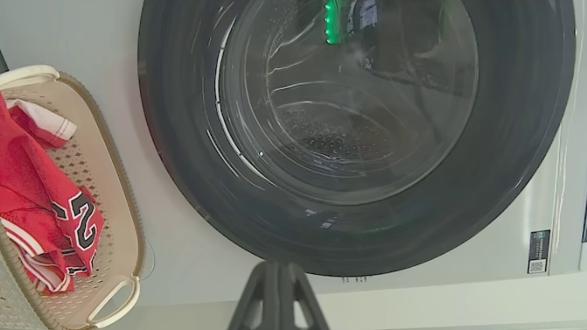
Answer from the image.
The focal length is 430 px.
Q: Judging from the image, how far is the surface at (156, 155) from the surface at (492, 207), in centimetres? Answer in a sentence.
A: Between the surface at (156, 155) and the surface at (492, 207), the distance is 45.3 centimeters.
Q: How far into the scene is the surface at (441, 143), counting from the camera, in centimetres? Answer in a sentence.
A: The photo places the surface at (441, 143) at a depth of 58.0 centimeters.
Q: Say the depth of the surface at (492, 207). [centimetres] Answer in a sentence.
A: From where the picture was taken, the surface at (492, 207) is about 54.5 centimeters away.
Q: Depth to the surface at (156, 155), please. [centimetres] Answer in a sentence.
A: From the lens, the surface at (156, 155) is about 60.4 centimeters away.
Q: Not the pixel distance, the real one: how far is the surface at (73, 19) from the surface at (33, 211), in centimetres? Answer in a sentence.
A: The estimated distance from the surface at (33, 211) to the surface at (73, 19) is 24.1 centimeters.
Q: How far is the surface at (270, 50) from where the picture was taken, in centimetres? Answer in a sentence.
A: Measured from the camera, the surface at (270, 50) is 58.1 centimeters away.
